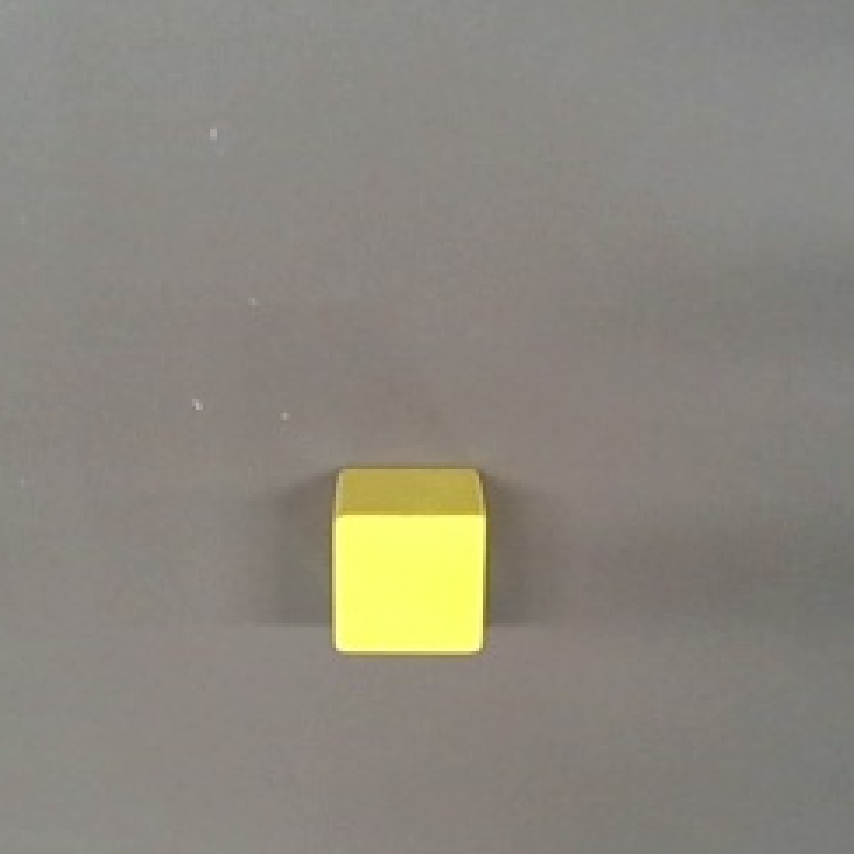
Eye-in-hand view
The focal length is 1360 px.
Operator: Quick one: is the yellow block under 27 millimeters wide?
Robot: No
